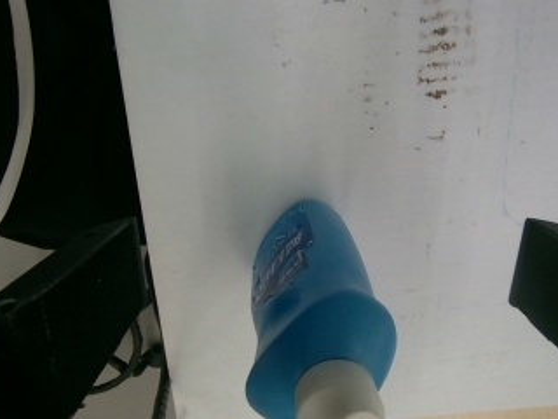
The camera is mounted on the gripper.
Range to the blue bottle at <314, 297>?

approximately 0.181 metres

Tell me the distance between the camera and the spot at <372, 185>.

approximately 0.306 metres

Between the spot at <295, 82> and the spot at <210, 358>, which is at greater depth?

the spot at <210, 358>

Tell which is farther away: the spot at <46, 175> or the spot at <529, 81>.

the spot at <46, 175>

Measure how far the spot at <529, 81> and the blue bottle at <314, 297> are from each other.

approximately 0.251 metres

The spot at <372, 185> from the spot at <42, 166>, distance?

approximately 0.307 metres

